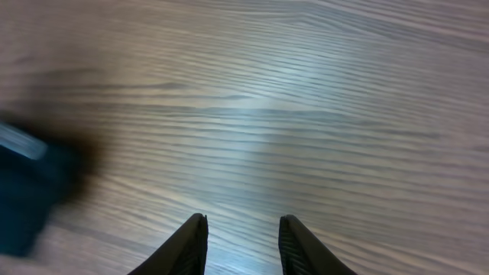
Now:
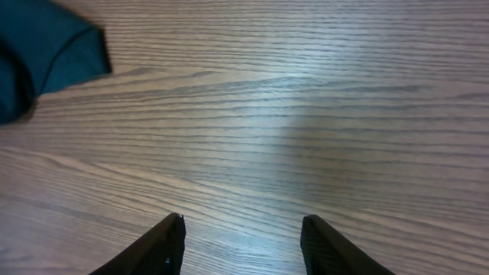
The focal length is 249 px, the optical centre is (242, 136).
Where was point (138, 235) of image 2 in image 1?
[142, 256]
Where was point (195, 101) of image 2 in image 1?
[225, 122]
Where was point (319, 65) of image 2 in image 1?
[353, 103]
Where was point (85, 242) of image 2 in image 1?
[77, 260]
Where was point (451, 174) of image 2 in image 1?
[464, 216]
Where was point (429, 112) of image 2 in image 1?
[448, 158]
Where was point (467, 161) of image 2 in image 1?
[479, 206]
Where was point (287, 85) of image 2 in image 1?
[321, 119]
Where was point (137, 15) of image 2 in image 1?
[176, 31]
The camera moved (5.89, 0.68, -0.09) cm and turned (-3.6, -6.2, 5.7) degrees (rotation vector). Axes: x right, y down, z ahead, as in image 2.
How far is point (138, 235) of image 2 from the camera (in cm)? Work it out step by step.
Same point in image 1: (142, 256)
Lens distortion: small
With the camera's turn undone = (142, 256) rotated by (3.6, 6.2, -5.7) degrees = (185, 241)
Parallax in x = 185 − 138 = 47 px
Pixels from centre = 185 − 242 = -57 px
Depth = (focal length × move right − pixels from centre × move ahead) / parallax = (249 × 5.89 − (-57) × (-0.09)) / 47 = (1466.61 − 5.13) / 47 = 1461.48 / 47 = 31.1 cm
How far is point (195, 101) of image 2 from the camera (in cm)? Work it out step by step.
Same point in image 1: (225, 122)
Lens distortion: small
With the camera's turn undone = (225, 122) rotated by (3.6, 6.2, -5.7) degrees = (250, 107)
Parallax in x = 250 − 195 = 55 px
Pixels from centre = 250 − 242 = 8 px
Depth = (focal length × move right − pixels from centre × move ahead) / parallax = (249 × 5.89 − 8 × (-0.09)) / 55 = (1466.61 − (-0.72)) / 55 = 1467.33 / 55 = 26.7 cm
